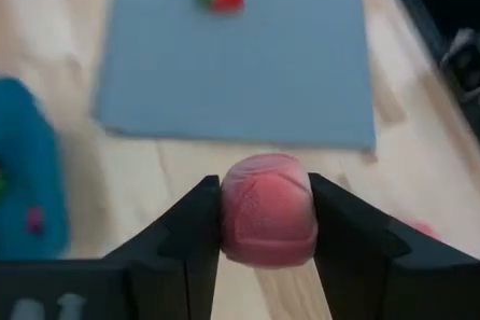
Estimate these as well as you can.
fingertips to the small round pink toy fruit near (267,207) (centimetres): 2.3
